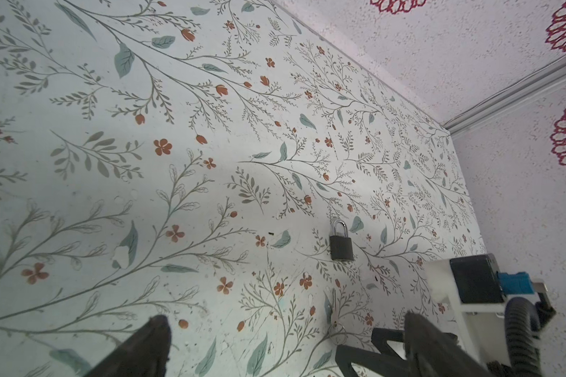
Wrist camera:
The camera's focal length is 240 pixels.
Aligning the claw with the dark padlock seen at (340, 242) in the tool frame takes 0.066 m right and 0.104 m down.
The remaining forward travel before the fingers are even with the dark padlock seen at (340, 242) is 0.183 m.
